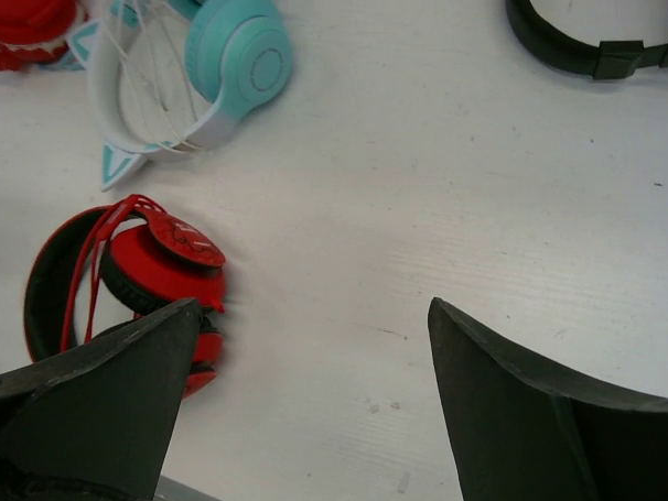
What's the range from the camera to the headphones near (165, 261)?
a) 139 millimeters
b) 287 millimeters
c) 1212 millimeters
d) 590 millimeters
b)
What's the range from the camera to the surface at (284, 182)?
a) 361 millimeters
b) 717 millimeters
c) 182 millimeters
a)
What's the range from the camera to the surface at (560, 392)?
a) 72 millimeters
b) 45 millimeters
a)
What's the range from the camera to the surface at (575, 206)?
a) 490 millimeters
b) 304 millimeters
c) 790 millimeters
b)
